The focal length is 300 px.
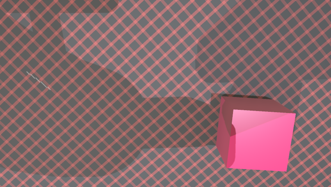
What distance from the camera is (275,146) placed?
0.645 ft

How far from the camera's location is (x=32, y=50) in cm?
22.2

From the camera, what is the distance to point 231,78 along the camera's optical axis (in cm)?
22.8

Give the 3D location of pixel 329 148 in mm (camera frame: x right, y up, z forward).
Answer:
(130, -43, 240)

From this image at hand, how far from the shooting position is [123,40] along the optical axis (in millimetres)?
221

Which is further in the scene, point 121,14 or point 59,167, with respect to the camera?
point 59,167

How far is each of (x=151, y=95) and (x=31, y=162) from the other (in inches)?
4.32

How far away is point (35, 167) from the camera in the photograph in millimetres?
241

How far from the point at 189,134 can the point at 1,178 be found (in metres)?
0.154

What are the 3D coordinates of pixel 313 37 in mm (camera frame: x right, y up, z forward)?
(108, 41, 222)

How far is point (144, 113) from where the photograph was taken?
0.233m

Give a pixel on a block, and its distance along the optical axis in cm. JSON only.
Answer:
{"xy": [254, 133], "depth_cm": 19.5}

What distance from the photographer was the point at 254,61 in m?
0.225

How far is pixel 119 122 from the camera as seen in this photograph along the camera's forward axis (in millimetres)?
234

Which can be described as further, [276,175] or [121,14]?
[276,175]

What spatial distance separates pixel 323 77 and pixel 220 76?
0.078 metres

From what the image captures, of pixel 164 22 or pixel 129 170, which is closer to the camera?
pixel 164 22

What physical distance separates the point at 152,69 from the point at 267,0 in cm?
9.6
